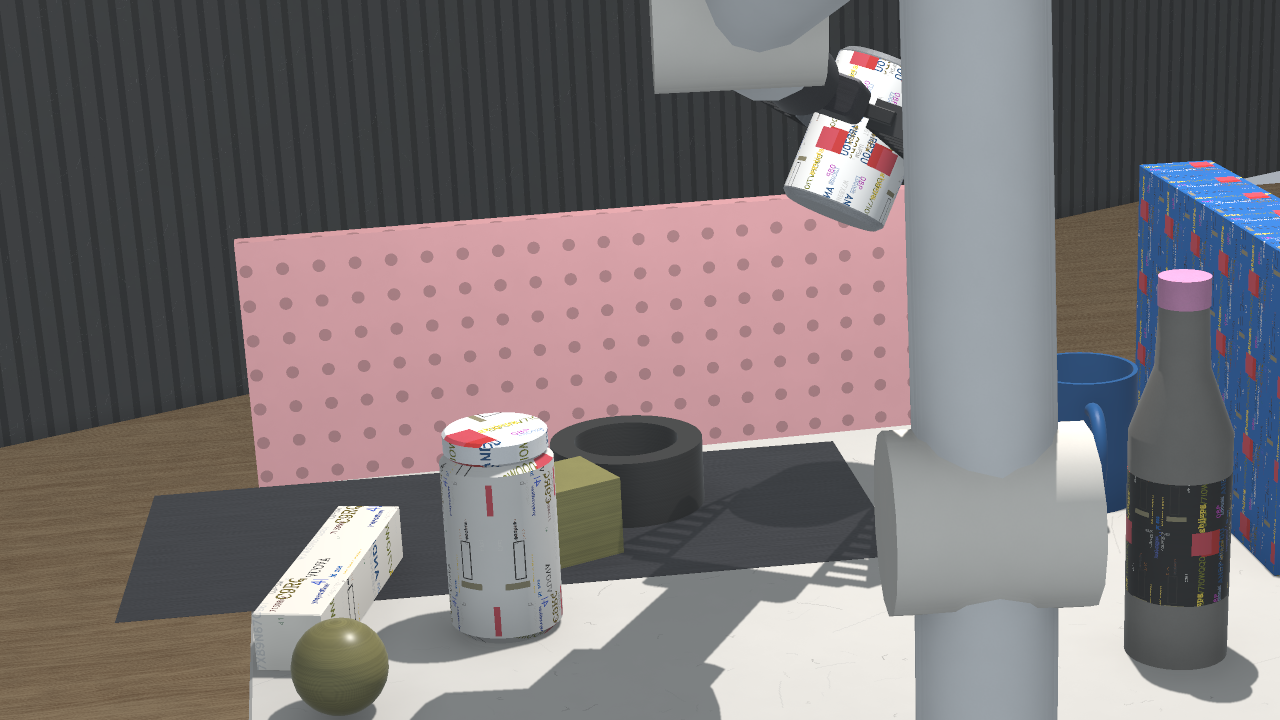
Operator: How distant is point (970, 408) from the can at (851, 155)? Use a full sentence.
Robot: Going straight from the can at (851, 155) to point (970, 408) covers 0.50 metres.
Operator: Can you see whether the bottle at (1179, 491) or the can at (851, 155) is farther from the camera? Use a full sentence.
Robot: Comparing how far the bottle at (1179, 491) and the can at (851, 155) are from the camera, the farther is the can.
Operator: Based on this photo, what's the distance between the jar at (501, 527) and the bottle at (1179, 491)? Use a full sentence.
Robot: From the jar at (501, 527) to the bottle at (1179, 491) it is 0.40 metres.
Operator: Find which of point (853, 505) and the jar at (501, 527) lies farther from the camera. Use a full sentence.
Robot: For point (853, 505) versus the jar at (501, 527), the deeper object is point (853, 505).
Operator: Does point (970, 408) fall at a range of less than 1.5 metres from the camera? Yes or no?
Robot: Yes.
Operator: Calculate the distance from point (1002, 606) to point (1014, 37). Use a full sentence.
Robot: Point (1014, 37) lies at a distance from point (1002, 606) of about 0.26 metres.
